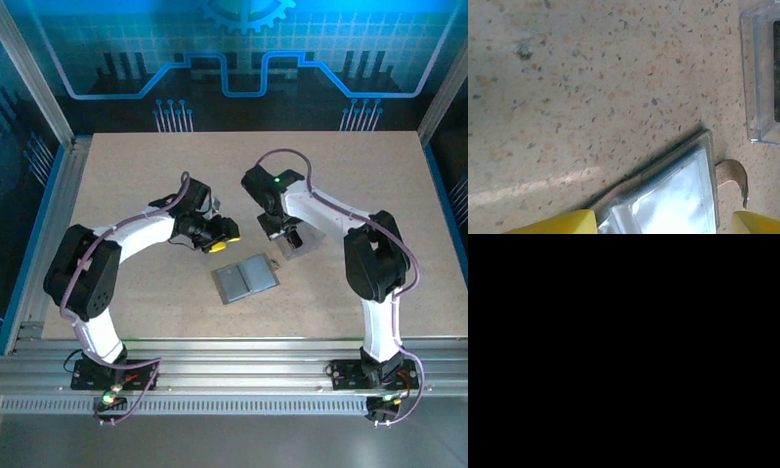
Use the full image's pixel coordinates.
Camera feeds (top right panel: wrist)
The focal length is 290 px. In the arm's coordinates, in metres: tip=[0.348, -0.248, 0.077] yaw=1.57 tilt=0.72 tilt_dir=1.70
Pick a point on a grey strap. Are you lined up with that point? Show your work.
Grey strap: at (737, 178)
Going straight down, the gripper lands at: (574, 150)
Gap right in the picture ~ 0.137 m
Gap up in the picture ~ -0.074 m
Picture right, in the arm's axes = (cos(yaw), sin(yaw)) = (cos(1.57), sin(1.57)) = (0.001, 1.000)
Picture up, in the arm's axes = (-sin(yaw), cos(yaw)) = (-1.000, 0.001)
Move = gap right * picture right + gap up * picture up = 0.137 * (0.001, 1.000) + (-0.074) * (-1.000, 0.001) = (0.074, 0.137) m
Target = tip + move = (0.348, -0.248) + (0.074, 0.137) = (0.422, -0.111) m
Distance to move = sqrt(0.074**2 + 0.137**2) = 0.156 m
Lined up (within 0.02 m)? 0.156 >= 0.02, so no
